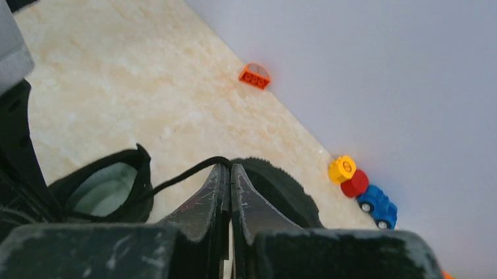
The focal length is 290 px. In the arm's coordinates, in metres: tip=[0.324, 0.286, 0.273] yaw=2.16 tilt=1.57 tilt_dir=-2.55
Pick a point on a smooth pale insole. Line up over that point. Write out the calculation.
Smooth pale insole: pixel (100, 195)
Going straight down, the gripper lands at: (123, 278)
Error right in the picture ≈ -0.052 m
Error up in the picture ≈ 0.062 m
Picture right, in the arm's axes = (cos(yaw), sin(yaw)) = (cos(2.16), sin(2.16)) = (-0.556, 0.831)
Picture up, in the arm's axes = (-sin(yaw), cos(yaw)) = (-0.831, -0.556)
Move = error right × picture right + error up × picture up = -0.052 × (-0.556, 0.831) + 0.062 × (-0.831, -0.556) = (-0.023, -0.078) m
Goal = tip + move = (0.324, 0.286) + (-0.023, -0.078) = (0.301, 0.208) m
Length of the move = √((-0.023)² + (-0.078)²) = 0.081 m
Lined up before the move (within 0.02 m)? 0.081 ≥ 0.02, so no
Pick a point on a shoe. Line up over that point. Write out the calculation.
Shoe: pixel (82, 191)
Going straight down, the gripper lands at: (123, 278)
Error right in the picture ≈ -0.070 m
Error up in the picture ≈ 0.057 m
Picture right, in the arm's axes = (cos(yaw), sin(yaw)) = (cos(2.16), sin(2.16)) = (-0.556, 0.831)
Picture up, in the arm's axes = (-sin(yaw), cos(yaw)) = (-0.831, -0.556)
Move = error right × picture right + error up × picture up = -0.070 × (-0.556, 0.831) + 0.057 × (-0.831, -0.556) = (-0.008, -0.090) m
Goal = tip + move = (0.324, 0.286) + (-0.008, -0.090) = (0.316, 0.196) m
Length of the move = √((-0.008)² + (-0.090)²) = 0.090 m
Lined up before the move (within 0.02 m)? 0.090 ≥ 0.02, so no
